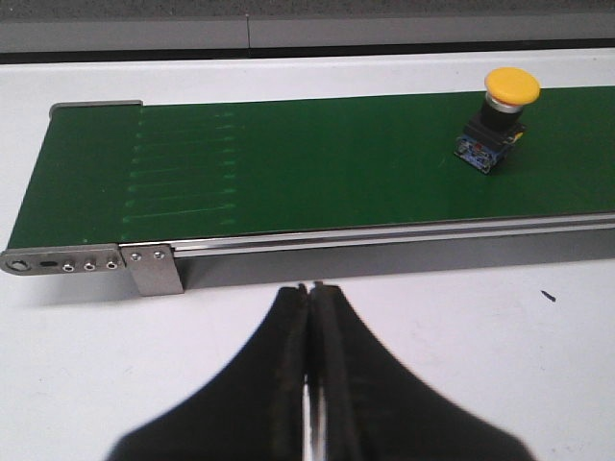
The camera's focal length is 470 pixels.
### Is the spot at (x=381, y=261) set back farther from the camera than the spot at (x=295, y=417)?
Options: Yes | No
Yes

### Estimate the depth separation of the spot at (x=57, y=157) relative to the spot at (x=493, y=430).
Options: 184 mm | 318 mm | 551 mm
318 mm

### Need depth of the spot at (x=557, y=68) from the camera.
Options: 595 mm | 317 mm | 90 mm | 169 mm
595 mm

